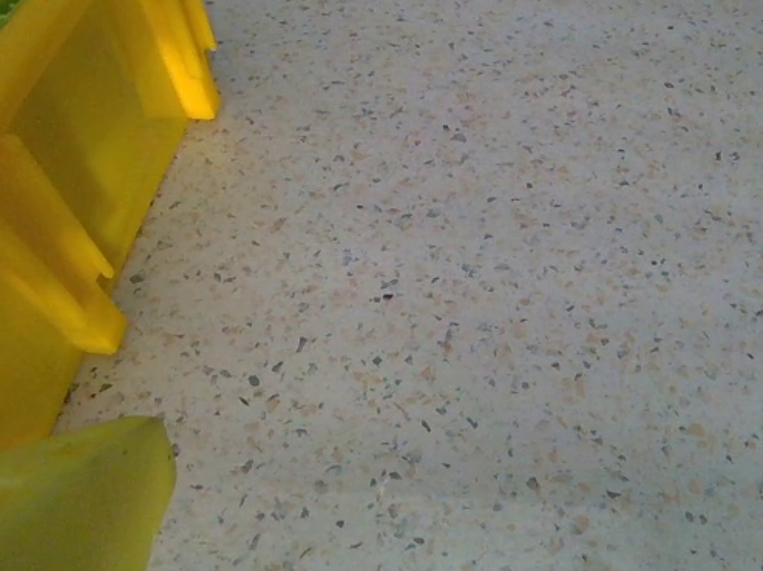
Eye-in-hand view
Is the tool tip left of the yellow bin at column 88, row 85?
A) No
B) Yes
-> A
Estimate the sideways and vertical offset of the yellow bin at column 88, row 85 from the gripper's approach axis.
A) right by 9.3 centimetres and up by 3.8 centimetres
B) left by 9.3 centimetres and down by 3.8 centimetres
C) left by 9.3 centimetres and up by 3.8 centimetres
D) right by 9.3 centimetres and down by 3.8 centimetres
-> C
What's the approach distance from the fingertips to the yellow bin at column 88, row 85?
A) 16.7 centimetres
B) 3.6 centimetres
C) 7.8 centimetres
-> C
